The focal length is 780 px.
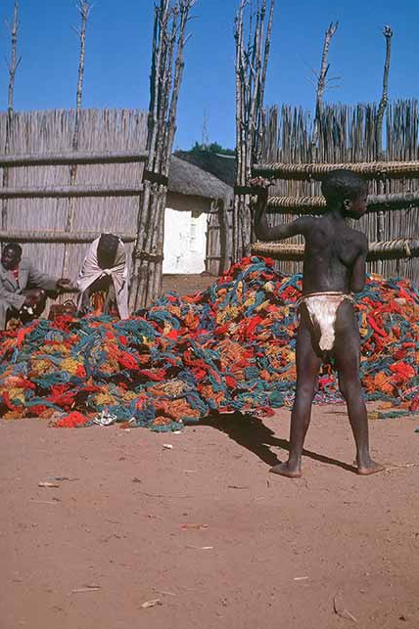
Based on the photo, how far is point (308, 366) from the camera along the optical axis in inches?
163

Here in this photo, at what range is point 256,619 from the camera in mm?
2499

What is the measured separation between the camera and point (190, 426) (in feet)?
17.5

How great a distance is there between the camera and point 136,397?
5540mm

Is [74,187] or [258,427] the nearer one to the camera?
[258,427]

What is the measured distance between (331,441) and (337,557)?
195 centimetres

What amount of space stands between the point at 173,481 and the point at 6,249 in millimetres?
6277

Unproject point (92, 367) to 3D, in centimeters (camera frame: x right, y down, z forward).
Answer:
(-86, 39, 580)

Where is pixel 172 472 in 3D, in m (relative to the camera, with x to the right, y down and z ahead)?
(-0.19, 0.84, 4.20)

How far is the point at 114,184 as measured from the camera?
948 cm

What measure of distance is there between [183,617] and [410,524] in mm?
1315

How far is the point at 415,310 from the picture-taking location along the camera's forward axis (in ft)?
23.4

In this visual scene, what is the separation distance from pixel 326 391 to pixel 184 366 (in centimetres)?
122

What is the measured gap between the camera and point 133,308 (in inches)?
373

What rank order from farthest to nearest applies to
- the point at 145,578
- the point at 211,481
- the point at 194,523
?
the point at 211,481 → the point at 194,523 → the point at 145,578

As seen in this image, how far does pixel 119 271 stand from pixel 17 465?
5.12m

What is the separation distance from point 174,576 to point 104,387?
2.91 meters

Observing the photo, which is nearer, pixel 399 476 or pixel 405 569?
pixel 405 569

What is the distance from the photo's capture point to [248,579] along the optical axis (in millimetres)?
2808

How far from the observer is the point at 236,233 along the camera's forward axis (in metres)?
9.48

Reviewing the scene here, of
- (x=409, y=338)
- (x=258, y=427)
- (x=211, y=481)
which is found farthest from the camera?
(x=409, y=338)

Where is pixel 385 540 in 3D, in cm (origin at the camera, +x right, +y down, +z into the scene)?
(72, 92, 321)

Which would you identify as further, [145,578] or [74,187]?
[74,187]
